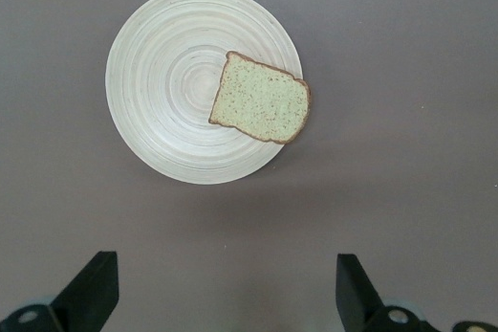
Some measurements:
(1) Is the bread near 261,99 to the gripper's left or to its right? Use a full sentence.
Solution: To center on the bread near 261,99, the arm must translate right.
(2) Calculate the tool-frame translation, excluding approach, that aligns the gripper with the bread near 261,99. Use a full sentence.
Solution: To line the gripper up with the bread near 261,99 in its own frame, it should move 2.3 cm to the right and 5.9 cm up.
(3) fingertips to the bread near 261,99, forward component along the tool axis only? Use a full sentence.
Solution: The bread near 261,99 lies ahead of the gripper tips, along the gripper axis, by 38.8 cm.
